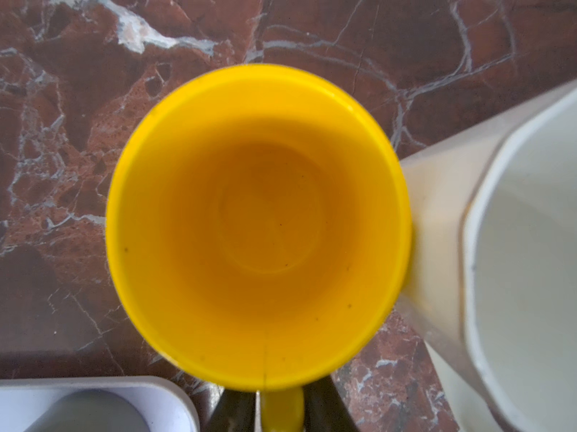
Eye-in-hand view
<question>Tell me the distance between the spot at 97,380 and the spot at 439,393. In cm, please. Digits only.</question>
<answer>22.8</answer>
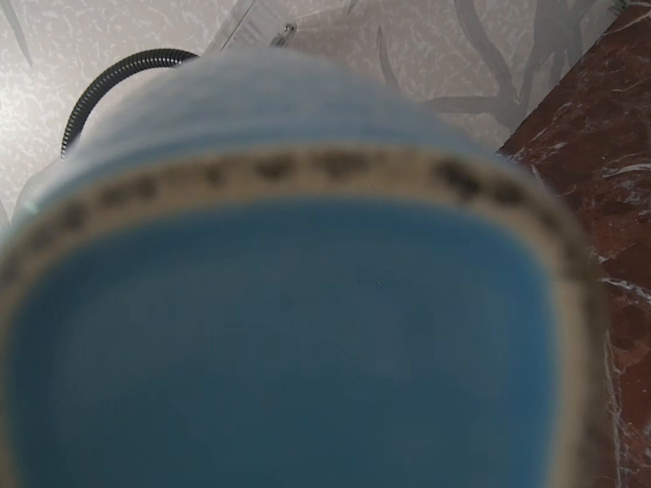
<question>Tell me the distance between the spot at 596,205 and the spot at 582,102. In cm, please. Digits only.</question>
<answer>15.7</answer>
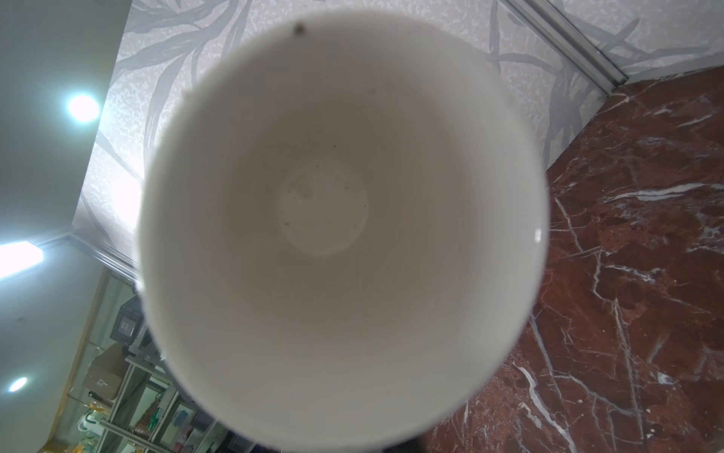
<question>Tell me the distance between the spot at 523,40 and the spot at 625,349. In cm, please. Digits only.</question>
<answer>56.1</answer>
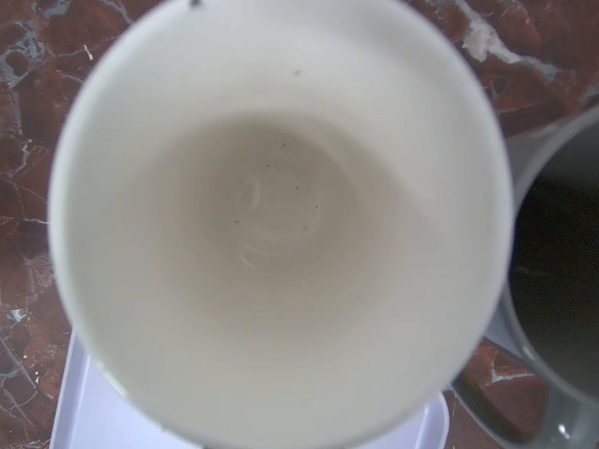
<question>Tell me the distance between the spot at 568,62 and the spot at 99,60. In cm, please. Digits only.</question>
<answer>32.7</answer>
